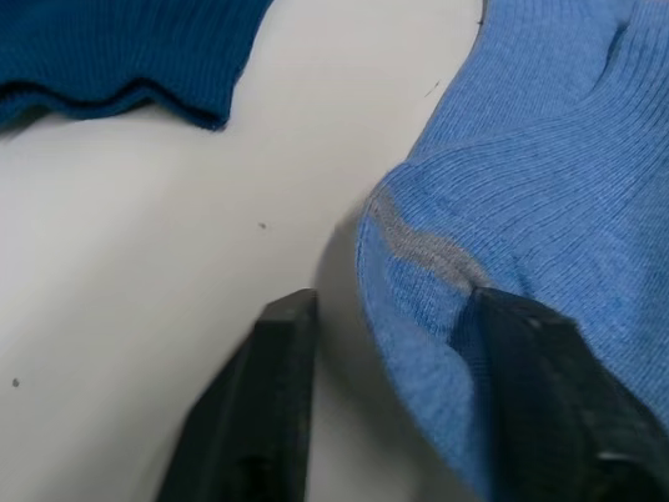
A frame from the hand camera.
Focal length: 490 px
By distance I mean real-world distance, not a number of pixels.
Give an estimate of the distance between the point at (282,284) and the point at (285,371).
1.5 inches

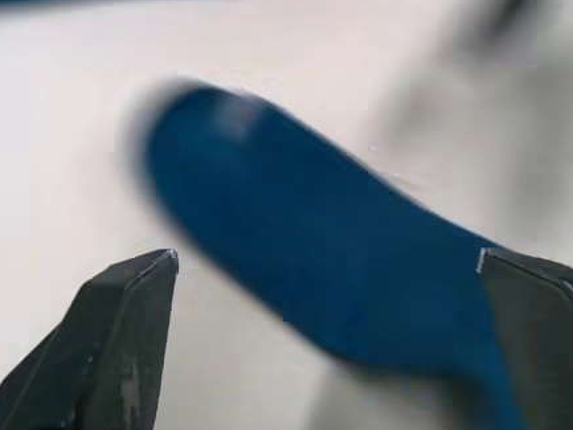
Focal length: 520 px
Give an estimate of the distance between the point at (150,269) and the point at (207,244).
3.4 inches

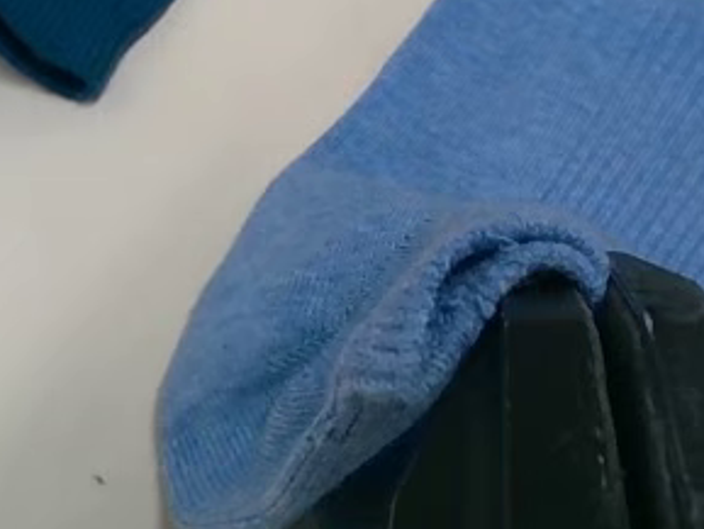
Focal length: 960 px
Give an estimate of the distance between the point at (164,301) and the point at (697,444).
4.2 inches

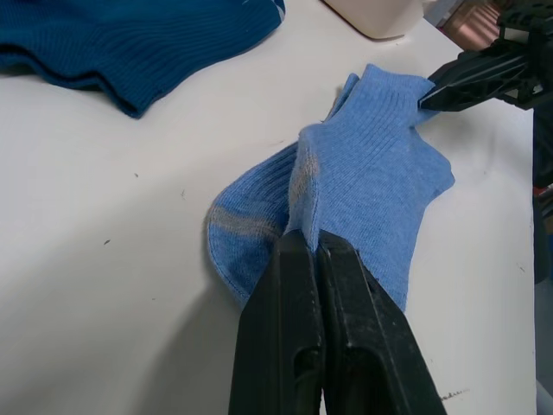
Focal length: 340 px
Give an estimate of the distance between the point at (533,285) and the point at (320,268).
7.8 inches

